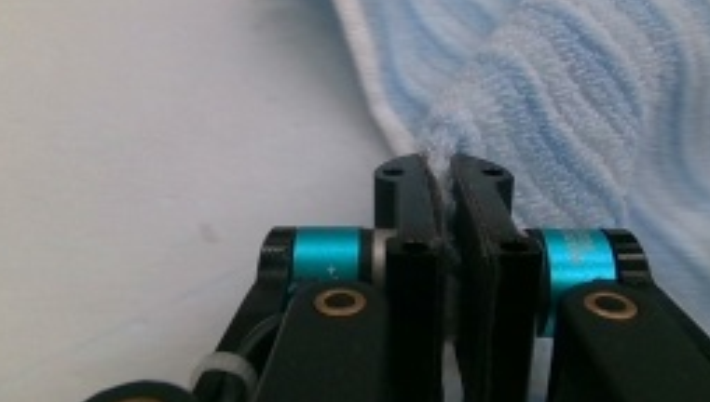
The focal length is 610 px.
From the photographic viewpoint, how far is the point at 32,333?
0.125m

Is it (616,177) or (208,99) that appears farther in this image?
(208,99)

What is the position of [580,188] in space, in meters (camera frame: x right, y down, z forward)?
(0.051, -0.003, 0.137)

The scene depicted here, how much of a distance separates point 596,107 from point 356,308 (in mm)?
100

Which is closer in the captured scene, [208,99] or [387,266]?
[387,266]

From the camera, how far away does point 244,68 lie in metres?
0.172

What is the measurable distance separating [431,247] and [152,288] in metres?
0.077

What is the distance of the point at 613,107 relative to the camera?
0.477ft

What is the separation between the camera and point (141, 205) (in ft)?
0.472

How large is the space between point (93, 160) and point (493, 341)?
0.112m

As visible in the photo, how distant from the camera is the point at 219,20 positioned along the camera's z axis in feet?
0.597

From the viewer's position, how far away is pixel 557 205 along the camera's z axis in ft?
0.447

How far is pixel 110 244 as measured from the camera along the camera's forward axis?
138 mm

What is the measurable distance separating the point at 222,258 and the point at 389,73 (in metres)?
0.070

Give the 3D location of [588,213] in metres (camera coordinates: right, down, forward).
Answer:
(0.053, 0.003, 0.136)

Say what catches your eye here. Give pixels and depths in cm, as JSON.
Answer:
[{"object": "towel", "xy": [694, 54], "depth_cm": 16.4}]

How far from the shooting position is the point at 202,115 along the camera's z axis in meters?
0.160

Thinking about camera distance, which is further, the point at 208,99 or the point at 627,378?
the point at 208,99
